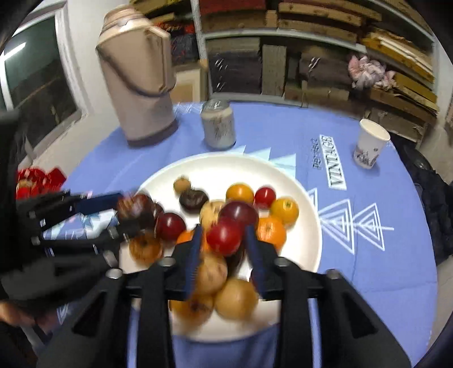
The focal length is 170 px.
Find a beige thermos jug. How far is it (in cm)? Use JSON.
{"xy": [140, 85], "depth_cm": 29.4}
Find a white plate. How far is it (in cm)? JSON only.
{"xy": [213, 173], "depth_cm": 27.9}
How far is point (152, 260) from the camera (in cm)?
17.5
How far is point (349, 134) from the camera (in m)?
0.355
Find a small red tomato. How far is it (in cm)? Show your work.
Location: (224, 238)
Endpoints: (213, 250), (238, 224)
Apparent size = √((238 - 213)² + (250 - 224)²) = 36 px
Real size ≈ 2.9 cm
Distance from the camera = focal length × real size / apparent size = 170 × 2.9 / 36 = 13.7 cm
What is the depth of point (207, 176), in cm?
27.8
